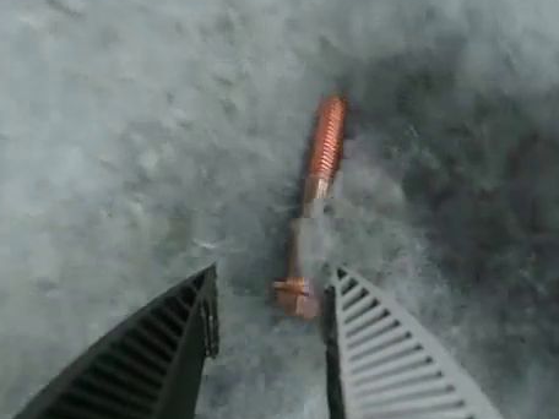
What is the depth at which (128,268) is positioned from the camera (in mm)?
208

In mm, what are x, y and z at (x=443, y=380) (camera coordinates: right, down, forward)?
(25, 26, 88)

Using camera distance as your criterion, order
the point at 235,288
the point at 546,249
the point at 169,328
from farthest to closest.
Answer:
the point at 235,288 > the point at 546,249 > the point at 169,328

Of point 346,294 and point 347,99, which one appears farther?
point 347,99

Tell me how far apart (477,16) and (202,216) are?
11.8cm

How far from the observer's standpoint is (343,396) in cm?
8.7

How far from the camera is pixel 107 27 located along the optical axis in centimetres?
23.3

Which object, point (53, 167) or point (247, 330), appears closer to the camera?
point (247, 330)

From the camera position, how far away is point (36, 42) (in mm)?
242

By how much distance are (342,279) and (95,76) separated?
158 mm

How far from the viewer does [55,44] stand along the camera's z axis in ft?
0.784

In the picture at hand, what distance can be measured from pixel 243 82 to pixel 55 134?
0.085 metres

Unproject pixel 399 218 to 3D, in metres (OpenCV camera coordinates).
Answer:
(0.039, 0.003, 0.186)

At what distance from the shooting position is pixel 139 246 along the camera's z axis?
0.685ft

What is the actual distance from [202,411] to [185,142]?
0.098 meters

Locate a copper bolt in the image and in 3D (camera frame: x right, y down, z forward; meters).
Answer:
[314, 189], at (0.012, -0.007, 0.192)

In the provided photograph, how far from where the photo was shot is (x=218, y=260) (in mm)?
200

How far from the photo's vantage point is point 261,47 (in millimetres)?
211
